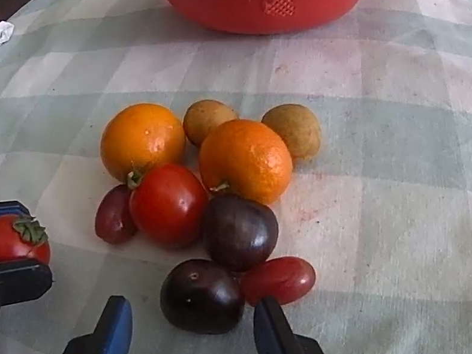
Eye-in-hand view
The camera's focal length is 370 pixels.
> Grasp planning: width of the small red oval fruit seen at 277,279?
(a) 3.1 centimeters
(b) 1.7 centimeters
b
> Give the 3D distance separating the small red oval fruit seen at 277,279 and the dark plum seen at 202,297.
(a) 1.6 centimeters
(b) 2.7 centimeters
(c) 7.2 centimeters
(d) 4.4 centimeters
b
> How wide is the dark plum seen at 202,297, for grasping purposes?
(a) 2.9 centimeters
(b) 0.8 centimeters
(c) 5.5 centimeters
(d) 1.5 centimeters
a
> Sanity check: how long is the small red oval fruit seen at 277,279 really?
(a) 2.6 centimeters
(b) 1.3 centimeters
a
